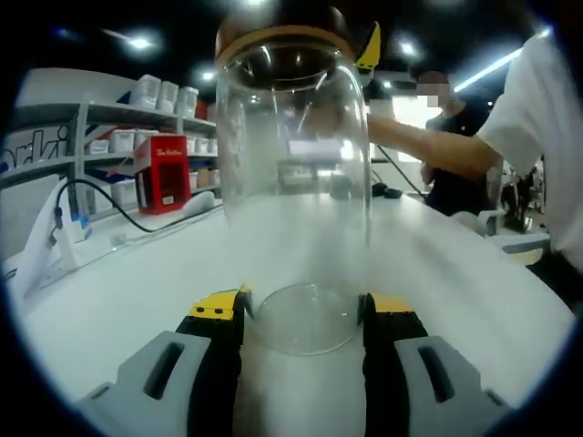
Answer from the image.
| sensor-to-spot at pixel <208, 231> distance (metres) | 0.331 |
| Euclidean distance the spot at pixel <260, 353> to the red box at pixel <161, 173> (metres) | 0.662 |
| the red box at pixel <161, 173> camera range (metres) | 0.522 |
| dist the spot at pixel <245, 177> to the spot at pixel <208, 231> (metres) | 0.297 |
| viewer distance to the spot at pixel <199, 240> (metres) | 0.287 |
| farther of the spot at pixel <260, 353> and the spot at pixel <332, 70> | spot at pixel <260, 353> |
